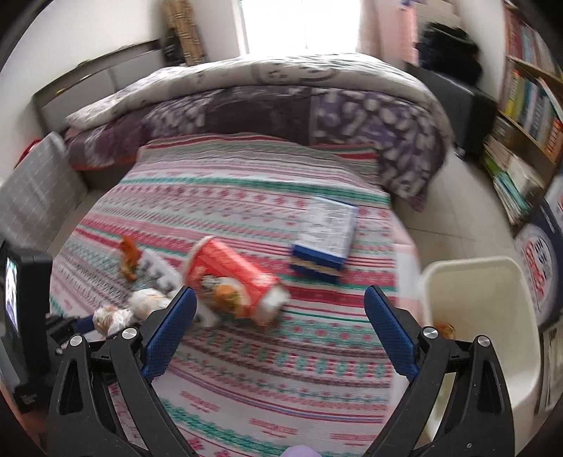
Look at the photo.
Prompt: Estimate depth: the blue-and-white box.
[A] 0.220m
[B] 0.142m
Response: A

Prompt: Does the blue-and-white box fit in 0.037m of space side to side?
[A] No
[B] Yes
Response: A

